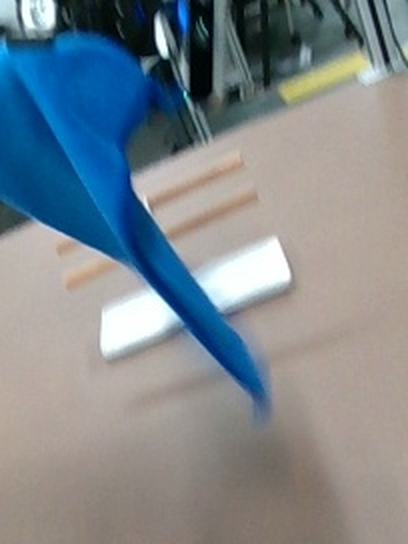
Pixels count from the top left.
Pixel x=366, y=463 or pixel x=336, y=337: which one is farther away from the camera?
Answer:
Pixel x=336, y=337.
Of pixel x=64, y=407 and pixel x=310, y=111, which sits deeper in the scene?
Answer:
Pixel x=310, y=111.
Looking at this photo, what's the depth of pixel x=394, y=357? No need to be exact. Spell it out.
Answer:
Sixty-eight centimetres.
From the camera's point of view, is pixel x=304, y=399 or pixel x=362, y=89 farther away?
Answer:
Pixel x=362, y=89.
